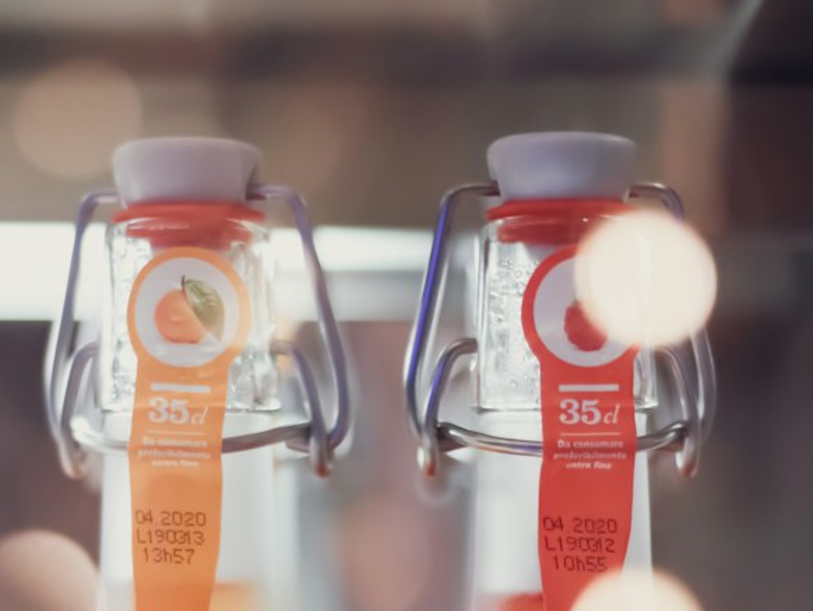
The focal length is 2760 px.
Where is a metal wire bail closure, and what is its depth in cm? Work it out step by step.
Position in the image: (289, 434)
Edges: (46, 343), (348, 368)
Size in pixels = √((348 - 46)² + (368 - 343)²) = 303 px
Actual size ≈ 5.6 cm
Distance from the camera = focal length × actual size / size in pixels = 2760 × 5.6 / 303 = 51.0 cm
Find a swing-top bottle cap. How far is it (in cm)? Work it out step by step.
Position in the image: (563, 167)
Edges: (488, 165), (636, 167)
Size in pixels = √((636 - 488)² + (167 - 165)²) = 148 px
Actual size ≈ 2.6 cm
Distance from the camera = focal length × actual size / size in pixels = 2760 × 2.6 / 148 = 48.5 cm
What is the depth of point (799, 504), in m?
0.657
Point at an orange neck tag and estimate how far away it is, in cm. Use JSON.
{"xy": [180, 443], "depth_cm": 48.0}
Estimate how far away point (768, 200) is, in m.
0.634
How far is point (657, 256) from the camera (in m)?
0.495
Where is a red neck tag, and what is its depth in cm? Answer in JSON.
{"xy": [580, 442], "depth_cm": 47.9}
